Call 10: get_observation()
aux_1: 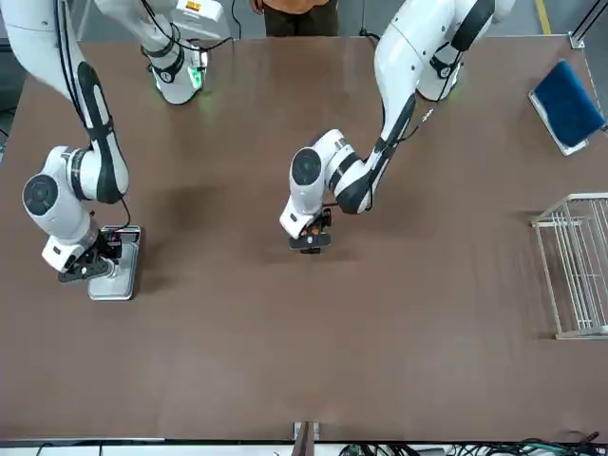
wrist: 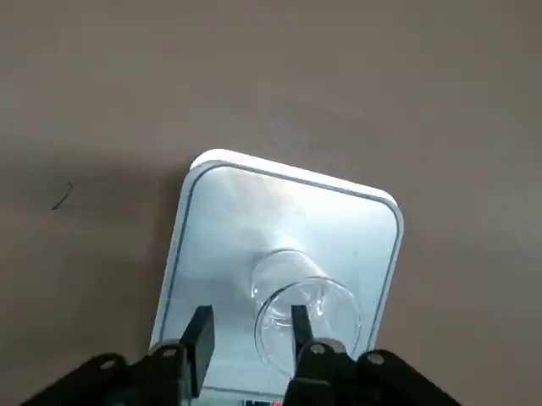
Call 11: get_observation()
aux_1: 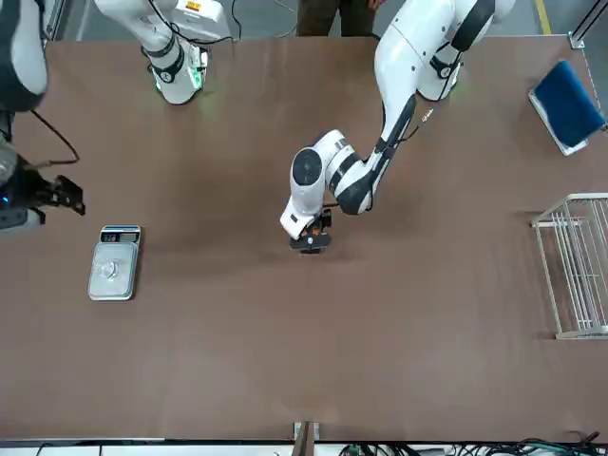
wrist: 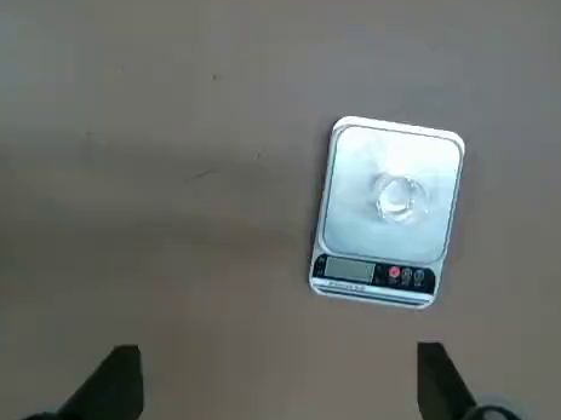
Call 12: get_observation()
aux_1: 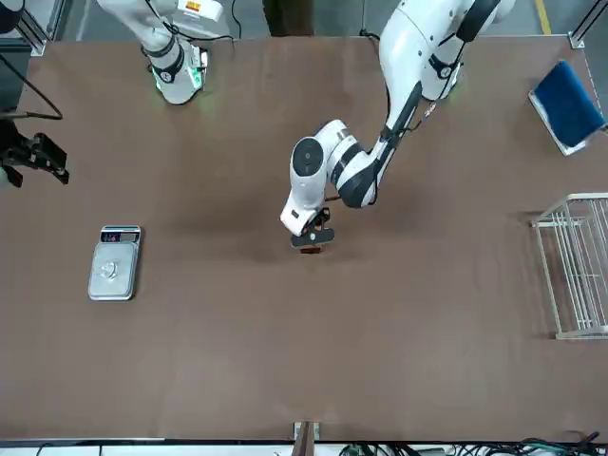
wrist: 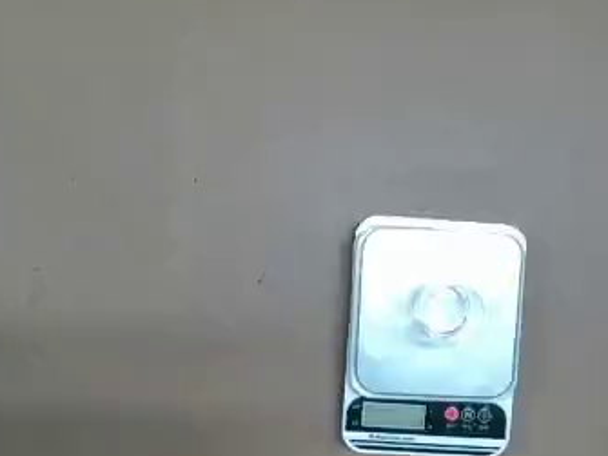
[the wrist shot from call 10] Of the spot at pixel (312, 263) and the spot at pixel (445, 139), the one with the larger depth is the spot at pixel (445, 139).
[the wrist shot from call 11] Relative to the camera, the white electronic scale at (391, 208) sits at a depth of 493 mm.
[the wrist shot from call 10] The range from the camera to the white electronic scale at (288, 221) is 199 mm.
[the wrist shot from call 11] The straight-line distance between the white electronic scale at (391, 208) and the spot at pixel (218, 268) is 210 mm.
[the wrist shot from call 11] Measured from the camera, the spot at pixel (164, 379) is 579 mm away.
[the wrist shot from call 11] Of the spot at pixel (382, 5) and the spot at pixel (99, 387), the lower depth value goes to the spot at pixel (99, 387).
